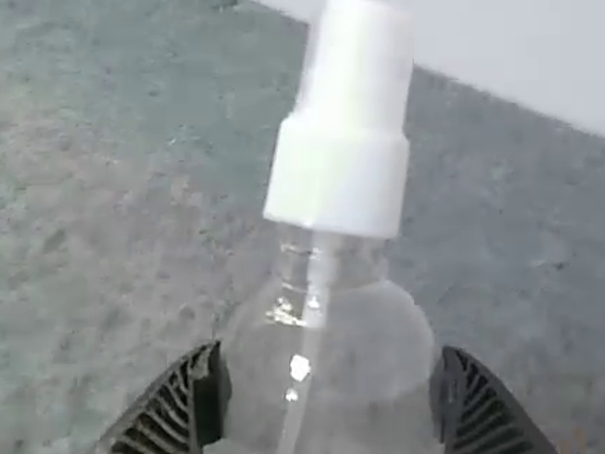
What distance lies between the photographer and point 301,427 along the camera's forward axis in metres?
0.124

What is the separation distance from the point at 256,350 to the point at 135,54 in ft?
1.418

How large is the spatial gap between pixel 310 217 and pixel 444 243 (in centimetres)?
32.2

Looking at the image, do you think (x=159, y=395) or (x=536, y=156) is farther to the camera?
(x=536, y=156)

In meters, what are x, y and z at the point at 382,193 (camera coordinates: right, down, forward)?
(0.015, -0.006, 0.115)

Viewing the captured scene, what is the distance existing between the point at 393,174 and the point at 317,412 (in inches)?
1.91

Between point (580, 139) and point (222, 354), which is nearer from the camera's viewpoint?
point (222, 354)

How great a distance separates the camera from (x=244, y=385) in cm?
12.4

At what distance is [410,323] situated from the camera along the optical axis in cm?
12.6

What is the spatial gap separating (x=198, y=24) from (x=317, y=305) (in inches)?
18.26

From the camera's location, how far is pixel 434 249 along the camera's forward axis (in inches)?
16.54

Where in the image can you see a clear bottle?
(319, 433)

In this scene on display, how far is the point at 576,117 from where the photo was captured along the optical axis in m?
0.510

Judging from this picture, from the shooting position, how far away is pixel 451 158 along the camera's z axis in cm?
47.4

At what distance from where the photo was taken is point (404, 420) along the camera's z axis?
125mm

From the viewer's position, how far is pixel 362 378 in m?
0.123

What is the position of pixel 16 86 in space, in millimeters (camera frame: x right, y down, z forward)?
(-206, -101, 483)
